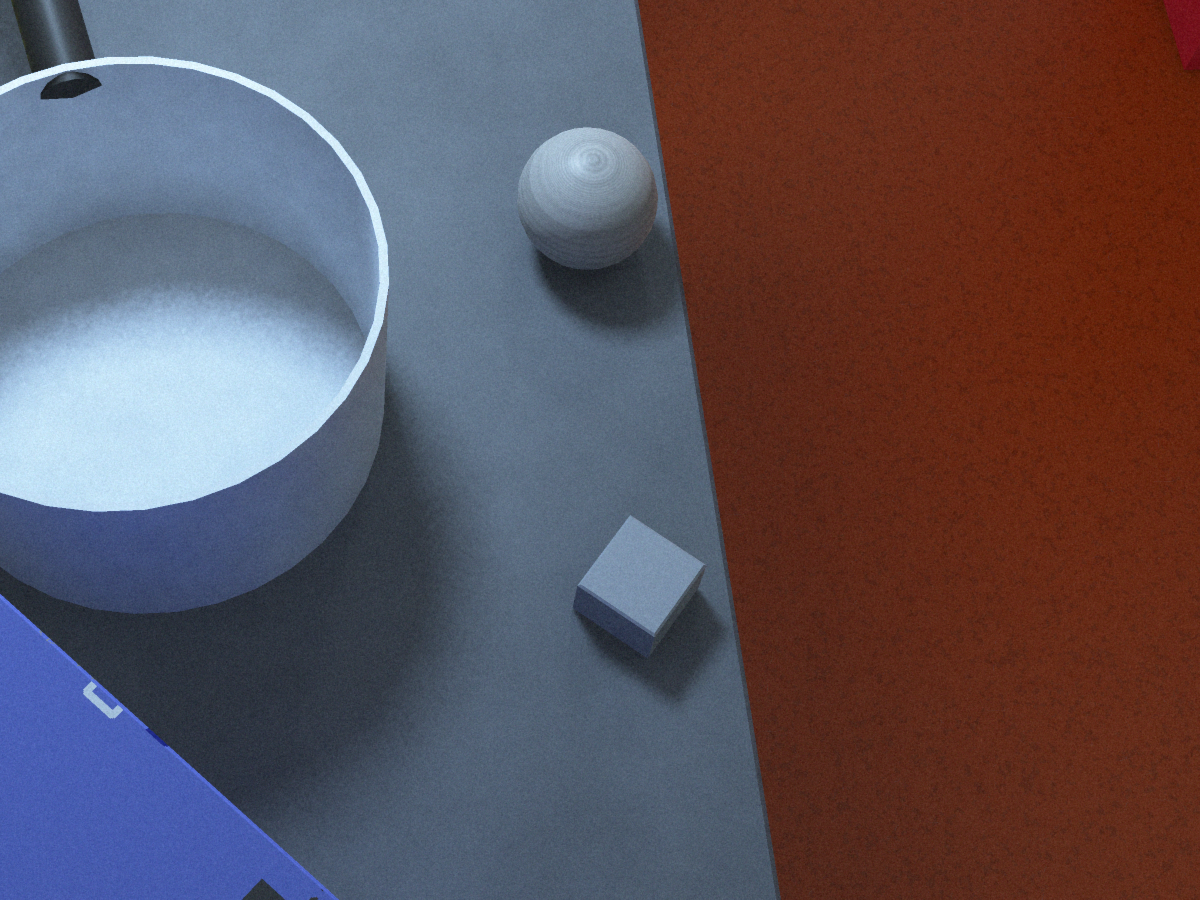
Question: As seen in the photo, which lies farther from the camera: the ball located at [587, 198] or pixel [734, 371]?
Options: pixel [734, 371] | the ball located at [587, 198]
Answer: pixel [734, 371]

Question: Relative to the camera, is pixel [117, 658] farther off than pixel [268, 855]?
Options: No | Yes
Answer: Yes

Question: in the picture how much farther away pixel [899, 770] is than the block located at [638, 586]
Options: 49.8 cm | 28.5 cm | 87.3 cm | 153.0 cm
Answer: 87.3 cm

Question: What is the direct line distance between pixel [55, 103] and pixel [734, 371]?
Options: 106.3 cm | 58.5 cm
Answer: 106.3 cm

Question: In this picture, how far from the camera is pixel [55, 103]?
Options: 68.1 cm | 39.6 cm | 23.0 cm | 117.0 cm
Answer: 68.1 cm

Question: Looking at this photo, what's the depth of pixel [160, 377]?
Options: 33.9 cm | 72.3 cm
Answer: 72.3 cm

